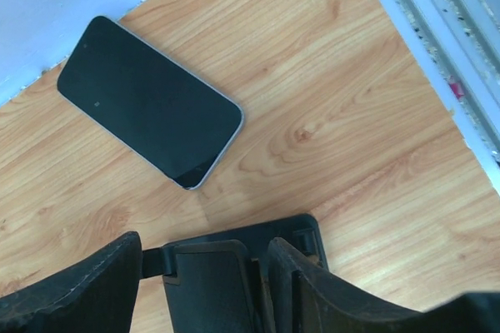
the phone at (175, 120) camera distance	26.3 centimetres
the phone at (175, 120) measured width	7.1 centimetres
